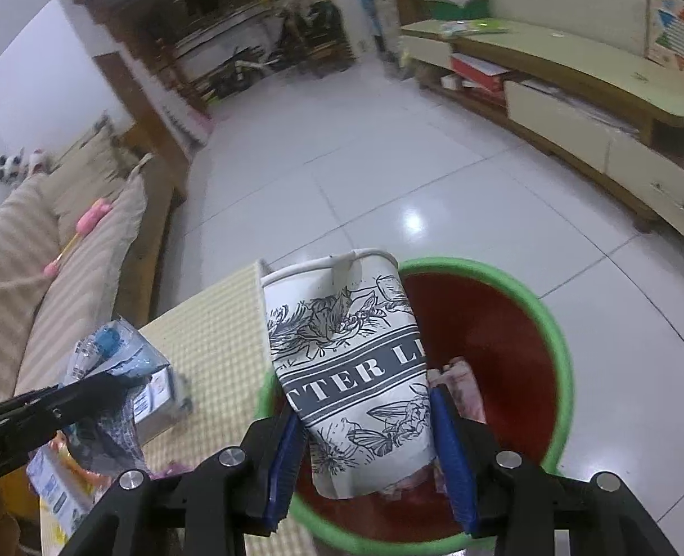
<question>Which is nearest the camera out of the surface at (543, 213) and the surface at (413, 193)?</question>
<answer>surface at (543, 213)</answer>
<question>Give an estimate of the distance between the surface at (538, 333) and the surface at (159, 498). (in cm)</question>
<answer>25.3</answer>
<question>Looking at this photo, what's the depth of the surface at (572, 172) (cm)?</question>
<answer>94.4</answer>
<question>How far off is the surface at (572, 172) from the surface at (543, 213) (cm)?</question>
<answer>25.8</answer>
